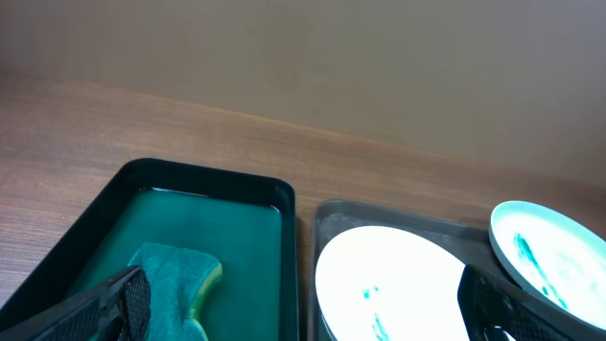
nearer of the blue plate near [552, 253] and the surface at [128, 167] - the surface at [128, 167]
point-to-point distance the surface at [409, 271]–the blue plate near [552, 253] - 22.1 cm
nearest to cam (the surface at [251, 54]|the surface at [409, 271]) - the surface at [409, 271]
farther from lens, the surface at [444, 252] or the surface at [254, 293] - the surface at [444, 252]
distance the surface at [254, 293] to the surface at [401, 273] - 16.0 cm
